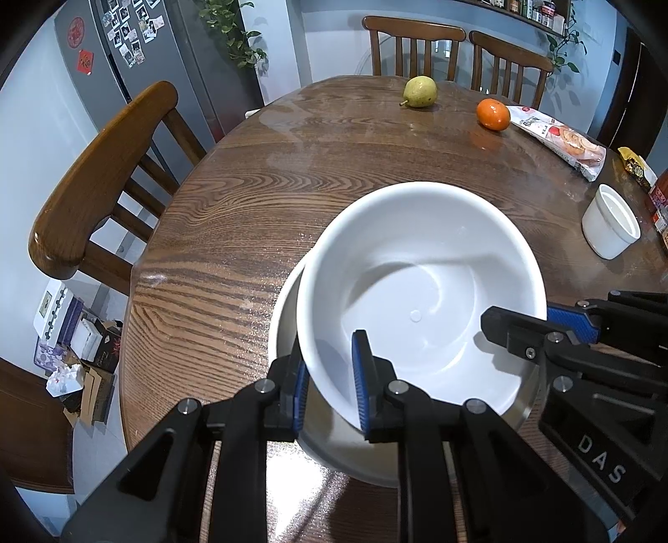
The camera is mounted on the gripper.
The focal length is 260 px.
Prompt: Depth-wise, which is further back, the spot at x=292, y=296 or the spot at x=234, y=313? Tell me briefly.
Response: Probably the spot at x=234, y=313.

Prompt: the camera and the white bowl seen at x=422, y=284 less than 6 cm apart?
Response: Nope

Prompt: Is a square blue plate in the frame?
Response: Nope

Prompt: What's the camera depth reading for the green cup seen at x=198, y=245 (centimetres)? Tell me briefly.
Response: I'd need a view that shows the green cup, and this one doesn't.

